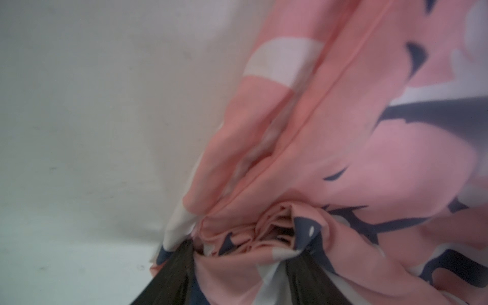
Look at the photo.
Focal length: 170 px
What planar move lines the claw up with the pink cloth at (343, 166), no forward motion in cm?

right 5 cm / up 5 cm

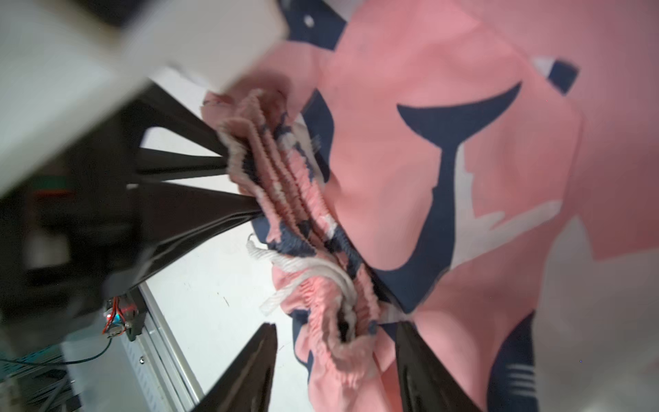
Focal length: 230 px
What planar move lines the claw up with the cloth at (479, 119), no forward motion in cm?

right 6 cm / up 7 cm

